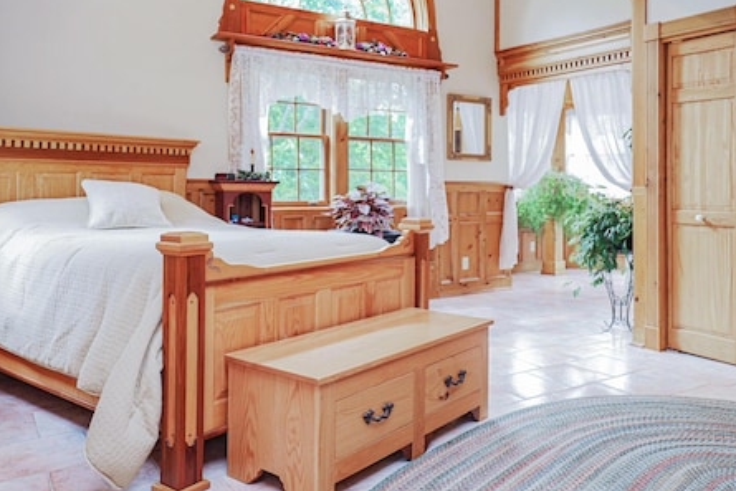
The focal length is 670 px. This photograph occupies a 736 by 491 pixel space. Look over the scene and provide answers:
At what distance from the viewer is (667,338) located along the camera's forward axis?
4290mm

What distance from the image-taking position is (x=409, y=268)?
128 inches

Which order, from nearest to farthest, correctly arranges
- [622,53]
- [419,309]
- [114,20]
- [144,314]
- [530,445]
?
[144,314] < [530,445] < [419,309] < [114,20] < [622,53]

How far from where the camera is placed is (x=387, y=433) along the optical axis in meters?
2.39

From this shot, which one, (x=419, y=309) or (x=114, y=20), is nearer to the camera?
(x=419, y=309)

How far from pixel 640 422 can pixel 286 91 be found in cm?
358

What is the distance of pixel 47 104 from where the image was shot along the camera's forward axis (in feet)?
14.1

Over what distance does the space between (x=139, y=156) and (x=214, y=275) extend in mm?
2407

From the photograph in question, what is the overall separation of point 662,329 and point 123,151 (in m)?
3.63

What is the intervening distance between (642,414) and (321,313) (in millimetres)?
1508

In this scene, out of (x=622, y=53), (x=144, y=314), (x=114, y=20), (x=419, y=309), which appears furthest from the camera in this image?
(x=622, y=53)

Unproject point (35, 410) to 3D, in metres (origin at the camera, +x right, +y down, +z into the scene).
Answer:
(-1.50, 0.75, 3.05)

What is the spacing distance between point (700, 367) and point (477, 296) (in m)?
2.63

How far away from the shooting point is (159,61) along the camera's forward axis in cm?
471

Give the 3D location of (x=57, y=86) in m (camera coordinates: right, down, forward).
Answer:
(-2.05, -1.05, 4.33)

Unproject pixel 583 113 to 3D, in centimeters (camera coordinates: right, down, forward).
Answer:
(194, -120, 597)

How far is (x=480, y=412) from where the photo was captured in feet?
9.67

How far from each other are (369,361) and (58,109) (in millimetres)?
3180

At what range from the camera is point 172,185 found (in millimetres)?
4530

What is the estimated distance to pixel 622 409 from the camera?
3.08 m

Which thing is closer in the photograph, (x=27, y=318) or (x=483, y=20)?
(x=27, y=318)

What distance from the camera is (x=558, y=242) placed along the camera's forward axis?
7969 millimetres

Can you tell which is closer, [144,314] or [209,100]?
[144,314]
